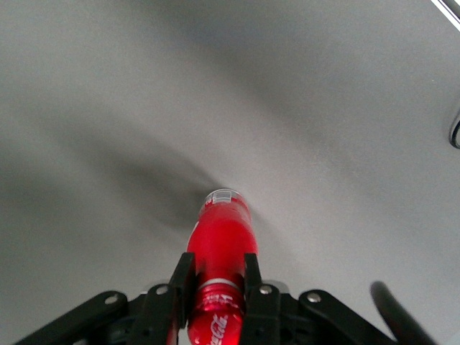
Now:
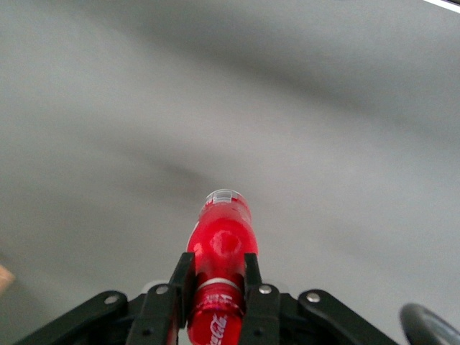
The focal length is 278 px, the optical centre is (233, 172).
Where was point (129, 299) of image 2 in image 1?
on the gripper
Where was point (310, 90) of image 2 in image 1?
[190, 27]
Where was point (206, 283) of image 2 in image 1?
moved
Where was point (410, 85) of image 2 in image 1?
[342, 88]
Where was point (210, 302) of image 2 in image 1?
moved
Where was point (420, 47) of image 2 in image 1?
[373, 36]
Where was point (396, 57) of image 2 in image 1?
[336, 35]
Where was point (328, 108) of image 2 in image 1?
[209, 69]
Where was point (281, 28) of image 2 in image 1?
out of view
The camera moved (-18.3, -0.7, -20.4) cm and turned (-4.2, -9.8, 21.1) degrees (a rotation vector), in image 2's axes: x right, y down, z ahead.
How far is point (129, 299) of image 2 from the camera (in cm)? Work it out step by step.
Match in image 1: it moves with the camera, so can't triangulate
Depth by eye: about 56.5 cm
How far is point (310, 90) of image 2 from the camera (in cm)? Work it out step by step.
Match in image 1: (190, 27)
Lens distortion: small
Without the rotation = (190, 27) rotated by (4.2, 9.8, -21.1) degrees = (183, 22)
Disparity in x = 183 - 310 = -127 px
Pixels from centre = 183 - 233 = -50 px
Depth = (focal length * move right - pixels from centre * move ahead) / disparity = (278 * (-18.3) - (-50) * (-20.4)) / (-127) = (-5087.4 - 1020) / (-127) = -6107.4 / (-127) = 48.1 cm
